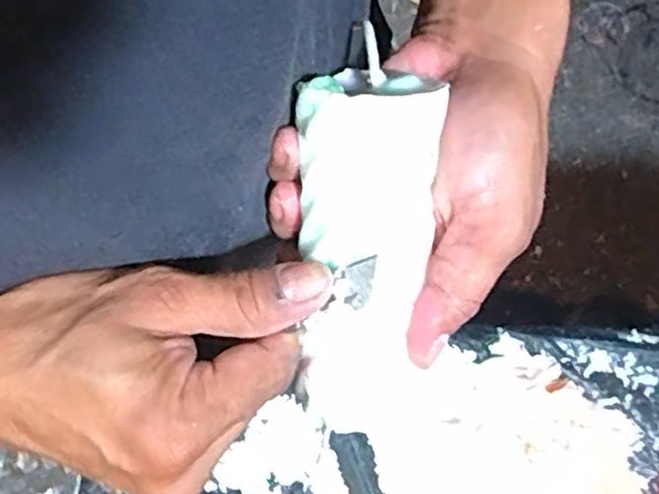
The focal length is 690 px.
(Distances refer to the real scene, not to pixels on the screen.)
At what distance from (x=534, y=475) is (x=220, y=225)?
0.339 meters

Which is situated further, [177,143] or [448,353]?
[448,353]

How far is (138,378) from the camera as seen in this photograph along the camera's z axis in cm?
22.5

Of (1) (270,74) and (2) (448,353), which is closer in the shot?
(1) (270,74)

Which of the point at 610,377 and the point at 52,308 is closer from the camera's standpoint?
the point at 52,308

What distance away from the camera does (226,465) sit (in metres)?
0.524

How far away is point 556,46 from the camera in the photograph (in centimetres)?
25.8

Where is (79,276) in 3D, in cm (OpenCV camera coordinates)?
(-8.9, 1.0, 24.8)

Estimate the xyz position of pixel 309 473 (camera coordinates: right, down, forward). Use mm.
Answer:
(-15, 168, 522)

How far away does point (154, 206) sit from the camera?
0.782 feet

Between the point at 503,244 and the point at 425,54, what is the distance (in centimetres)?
8.1

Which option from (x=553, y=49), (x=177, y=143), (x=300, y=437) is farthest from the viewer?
(x=300, y=437)

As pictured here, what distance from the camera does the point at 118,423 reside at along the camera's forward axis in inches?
8.83

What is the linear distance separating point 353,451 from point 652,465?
0.224 meters

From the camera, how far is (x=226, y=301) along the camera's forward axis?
24.5 centimetres

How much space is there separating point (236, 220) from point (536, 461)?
1.090 ft

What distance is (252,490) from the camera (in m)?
0.521

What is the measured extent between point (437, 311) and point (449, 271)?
1.6cm

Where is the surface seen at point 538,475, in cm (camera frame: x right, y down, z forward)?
(14.7, 16.1, 49.1)

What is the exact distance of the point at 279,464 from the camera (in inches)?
20.66

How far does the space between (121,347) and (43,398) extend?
0.099ft

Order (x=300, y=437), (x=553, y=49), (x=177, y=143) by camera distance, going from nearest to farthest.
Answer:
(x=177, y=143) → (x=553, y=49) → (x=300, y=437)

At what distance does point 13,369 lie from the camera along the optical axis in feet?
0.762
